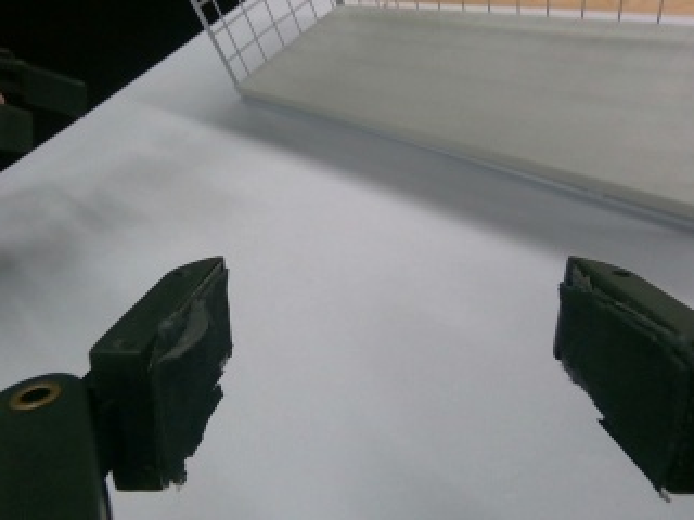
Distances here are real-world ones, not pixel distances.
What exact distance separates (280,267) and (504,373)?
14.7cm

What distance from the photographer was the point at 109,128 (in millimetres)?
488

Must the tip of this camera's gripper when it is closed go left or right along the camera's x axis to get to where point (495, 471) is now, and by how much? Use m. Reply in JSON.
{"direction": "right", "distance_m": 0.049}

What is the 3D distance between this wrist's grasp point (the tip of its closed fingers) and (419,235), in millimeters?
170

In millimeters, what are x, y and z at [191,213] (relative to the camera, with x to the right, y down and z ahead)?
(-117, -35, 357)

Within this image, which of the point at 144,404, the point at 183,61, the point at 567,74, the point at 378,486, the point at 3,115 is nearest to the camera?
the point at 144,404

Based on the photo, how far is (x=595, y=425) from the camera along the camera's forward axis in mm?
187

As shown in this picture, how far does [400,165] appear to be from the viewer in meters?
0.32

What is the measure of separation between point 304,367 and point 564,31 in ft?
0.99

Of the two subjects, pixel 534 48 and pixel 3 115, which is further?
pixel 534 48

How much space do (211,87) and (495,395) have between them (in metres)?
0.41

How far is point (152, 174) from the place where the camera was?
40.7 centimetres

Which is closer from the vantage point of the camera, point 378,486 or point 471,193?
point 378,486

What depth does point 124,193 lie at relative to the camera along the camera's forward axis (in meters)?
0.40

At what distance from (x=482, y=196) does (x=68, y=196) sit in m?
0.36

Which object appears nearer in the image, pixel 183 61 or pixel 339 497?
pixel 339 497

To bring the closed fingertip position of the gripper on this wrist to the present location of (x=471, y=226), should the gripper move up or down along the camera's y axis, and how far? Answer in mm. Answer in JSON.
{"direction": "up", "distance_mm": 26}

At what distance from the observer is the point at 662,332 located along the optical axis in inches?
2.78

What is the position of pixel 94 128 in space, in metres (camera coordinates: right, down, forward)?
(-0.266, -0.139, 0.498)

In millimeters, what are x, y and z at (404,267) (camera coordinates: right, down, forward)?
(32, 4, 266)

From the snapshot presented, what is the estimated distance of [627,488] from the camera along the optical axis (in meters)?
0.17

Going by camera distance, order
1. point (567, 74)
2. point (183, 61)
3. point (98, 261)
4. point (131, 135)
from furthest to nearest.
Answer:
point (183, 61), point (131, 135), point (98, 261), point (567, 74)

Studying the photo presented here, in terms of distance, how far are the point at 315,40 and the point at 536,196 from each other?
0.964ft

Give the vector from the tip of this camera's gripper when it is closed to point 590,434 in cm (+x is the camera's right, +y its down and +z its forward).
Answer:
(8.7, 6.3, 7.3)

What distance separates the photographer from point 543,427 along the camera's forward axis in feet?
0.63

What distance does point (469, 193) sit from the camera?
0.29 m

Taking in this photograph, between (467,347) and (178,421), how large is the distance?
173mm
